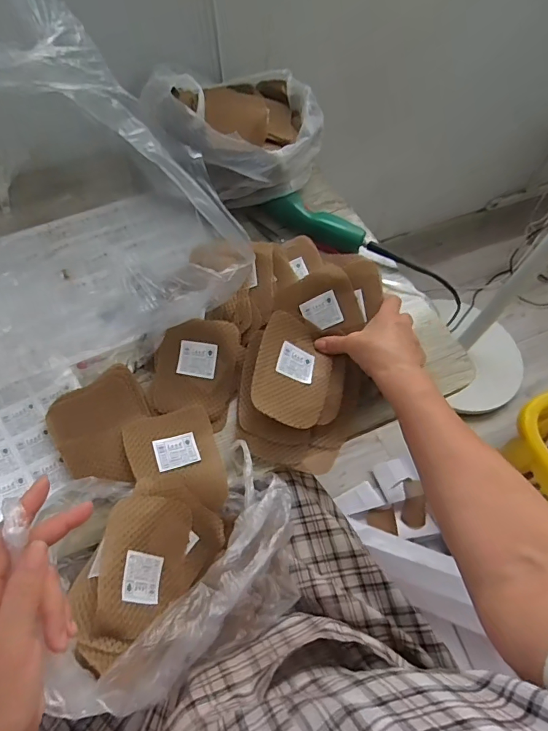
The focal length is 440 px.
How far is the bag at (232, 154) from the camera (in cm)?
64.8
